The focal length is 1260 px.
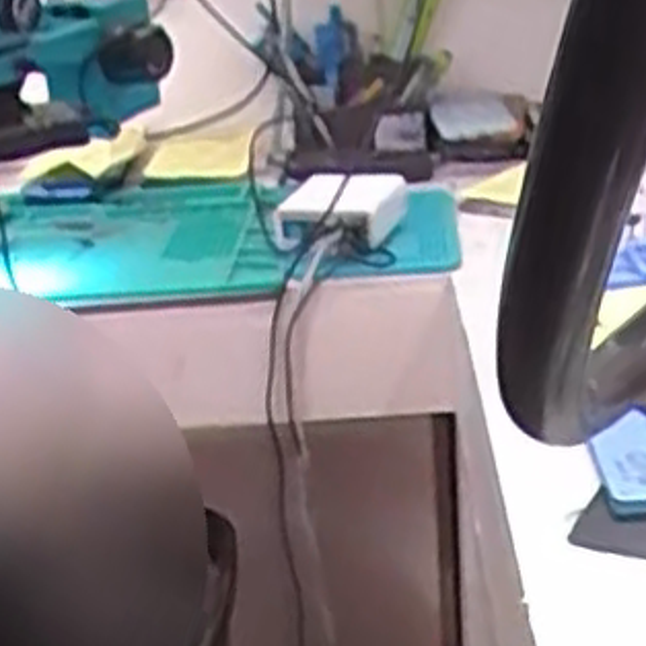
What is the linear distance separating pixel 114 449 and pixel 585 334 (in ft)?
3.16

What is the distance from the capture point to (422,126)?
4.386 ft

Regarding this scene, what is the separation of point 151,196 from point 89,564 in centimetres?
39.3

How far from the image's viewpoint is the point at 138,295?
1106mm

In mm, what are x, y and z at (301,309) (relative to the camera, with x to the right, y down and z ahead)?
(-17, -11, 1018)

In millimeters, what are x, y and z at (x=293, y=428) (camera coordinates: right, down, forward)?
(-24, 87, 1034)

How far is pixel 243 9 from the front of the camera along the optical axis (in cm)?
132.5

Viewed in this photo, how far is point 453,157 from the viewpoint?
4.388 feet

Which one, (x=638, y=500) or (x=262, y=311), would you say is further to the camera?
(x=262, y=311)

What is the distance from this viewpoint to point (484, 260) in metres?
1.08

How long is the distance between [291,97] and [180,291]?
1.082ft

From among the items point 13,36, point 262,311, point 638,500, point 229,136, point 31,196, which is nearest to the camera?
point 638,500

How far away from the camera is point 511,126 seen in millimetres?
1356

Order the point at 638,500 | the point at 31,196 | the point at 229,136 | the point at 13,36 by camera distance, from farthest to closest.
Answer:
the point at 229,136 > the point at 31,196 > the point at 13,36 > the point at 638,500

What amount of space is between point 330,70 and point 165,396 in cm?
42.9

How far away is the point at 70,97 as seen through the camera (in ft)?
3.48

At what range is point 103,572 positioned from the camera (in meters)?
1.33

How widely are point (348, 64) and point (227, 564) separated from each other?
54.3 cm

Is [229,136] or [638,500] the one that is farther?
[229,136]

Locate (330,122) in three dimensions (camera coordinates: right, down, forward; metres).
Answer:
(0.008, -0.211, 1.331)

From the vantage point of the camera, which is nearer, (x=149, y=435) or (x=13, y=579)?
(x=149, y=435)

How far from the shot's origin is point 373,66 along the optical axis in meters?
1.41

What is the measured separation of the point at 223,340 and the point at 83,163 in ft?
1.15
